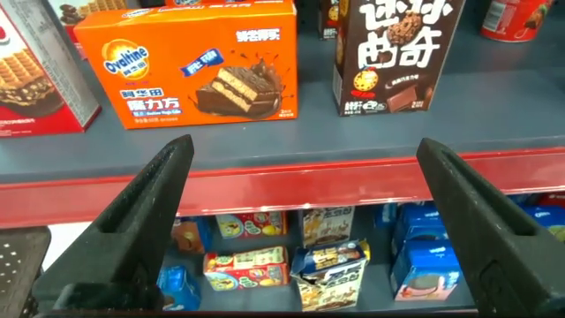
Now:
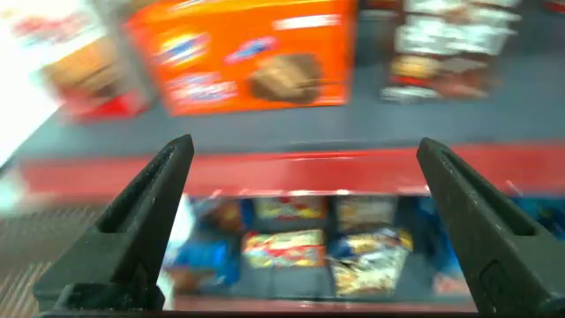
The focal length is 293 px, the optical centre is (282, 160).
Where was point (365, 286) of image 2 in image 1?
[330, 302]
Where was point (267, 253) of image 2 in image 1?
[230, 274]
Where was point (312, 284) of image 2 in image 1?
[276, 305]
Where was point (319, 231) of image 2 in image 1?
[281, 249]
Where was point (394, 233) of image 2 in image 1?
[355, 245]
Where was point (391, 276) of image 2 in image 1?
[355, 289]
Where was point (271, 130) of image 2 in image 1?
[226, 144]
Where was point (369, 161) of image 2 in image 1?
[325, 172]
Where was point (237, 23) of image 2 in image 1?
[187, 35]
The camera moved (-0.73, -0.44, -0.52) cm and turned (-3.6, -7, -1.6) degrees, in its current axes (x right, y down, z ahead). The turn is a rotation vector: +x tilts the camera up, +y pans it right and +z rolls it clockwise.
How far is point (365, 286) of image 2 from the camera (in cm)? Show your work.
Same point in image 1: (330, 302)
Lens distortion: small
Corrected for the turn = (330, 302) rotated by (3.6, 7, 1.6) degrees = (362, 285)
Disparity in x = 362 - 365 = -3 px, too small to triangulate
Depth by eye ≈ 49.4 cm
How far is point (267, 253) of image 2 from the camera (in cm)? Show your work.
Same point in image 1: (230, 274)
Lens distortion: small
Corrected for the turn = (230, 274) rotated by (3.6, 7, 1.6) degrees = (264, 251)
Disparity in x = 264 - 267 = -3 px, too small to triangulate
Depth by eye ≈ 52.3 cm
